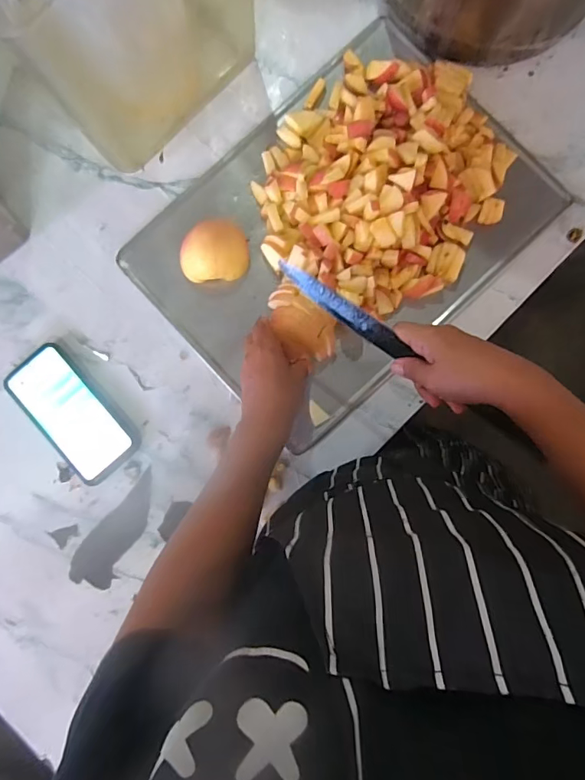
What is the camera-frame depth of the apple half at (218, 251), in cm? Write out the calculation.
Opposite edges: (179, 253), (249, 253)
Actual size across the view: about 8.4 cm
Apparent size = 249 - 179 = 70 px
Focal length: about 470 px
Depth = focal length * actual size / apparent size = 470 * 8.4 / 70 = 56.4 cm
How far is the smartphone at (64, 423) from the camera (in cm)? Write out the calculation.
Opposite edges: (26, 358), (119, 466)
Actual size across the view: about 17.2 cm
Apparent size = sqrt((119 - 26)^2 + (466 - 358)^2) = 143 px
Depth = focal length * actual size / apparent size = 470 * 17.2 / 143 = 56.5 cm
